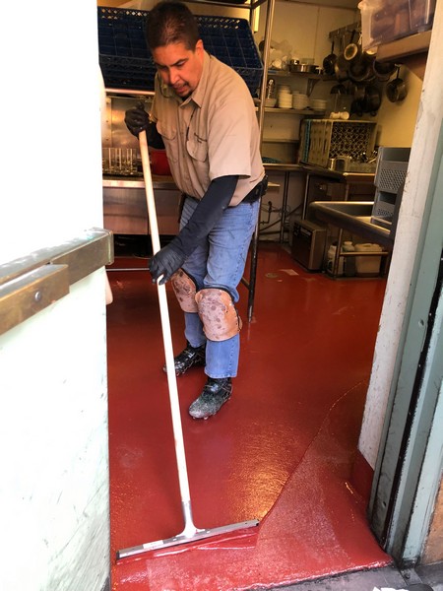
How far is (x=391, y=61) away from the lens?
1730mm

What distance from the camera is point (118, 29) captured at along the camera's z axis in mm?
2652

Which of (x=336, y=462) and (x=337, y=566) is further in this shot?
(x=336, y=462)

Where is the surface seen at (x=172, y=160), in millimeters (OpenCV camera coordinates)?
(-219, -609, 2082)

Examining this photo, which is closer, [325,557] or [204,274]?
[325,557]

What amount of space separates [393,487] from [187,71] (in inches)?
62.2

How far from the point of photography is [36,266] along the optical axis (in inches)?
24.9

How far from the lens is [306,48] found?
5.27m

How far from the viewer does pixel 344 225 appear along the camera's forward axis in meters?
1.95

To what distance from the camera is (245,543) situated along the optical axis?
4.79 ft

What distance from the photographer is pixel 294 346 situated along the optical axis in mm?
2842

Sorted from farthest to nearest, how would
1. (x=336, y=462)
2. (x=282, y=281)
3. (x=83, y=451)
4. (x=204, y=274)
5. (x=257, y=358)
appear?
(x=282, y=281), (x=257, y=358), (x=204, y=274), (x=336, y=462), (x=83, y=451)

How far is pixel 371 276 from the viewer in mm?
4277

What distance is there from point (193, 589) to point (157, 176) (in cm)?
266

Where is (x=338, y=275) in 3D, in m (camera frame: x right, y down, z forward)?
(1.06, -0.18, 4.21)

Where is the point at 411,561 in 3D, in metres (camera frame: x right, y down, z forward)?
(0.57, 0.81, 1.40)

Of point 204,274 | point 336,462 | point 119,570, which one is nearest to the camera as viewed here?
point 119,570

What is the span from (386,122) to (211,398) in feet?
13.3

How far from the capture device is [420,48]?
1.50m

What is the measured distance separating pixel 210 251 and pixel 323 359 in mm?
1061

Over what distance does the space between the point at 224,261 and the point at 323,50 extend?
14.4 feet

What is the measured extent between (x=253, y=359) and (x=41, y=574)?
6.23 feet

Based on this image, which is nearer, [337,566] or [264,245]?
[337,566]
